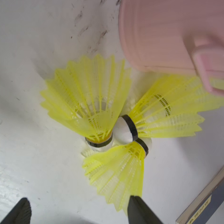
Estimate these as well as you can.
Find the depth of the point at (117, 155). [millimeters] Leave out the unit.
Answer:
167
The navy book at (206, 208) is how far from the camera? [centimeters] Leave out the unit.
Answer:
42.2
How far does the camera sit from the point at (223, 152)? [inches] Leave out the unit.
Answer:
16.0
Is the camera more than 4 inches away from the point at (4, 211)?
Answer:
yes
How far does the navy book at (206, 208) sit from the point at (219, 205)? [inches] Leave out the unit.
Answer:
4.0
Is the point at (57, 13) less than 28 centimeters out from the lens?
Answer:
yes
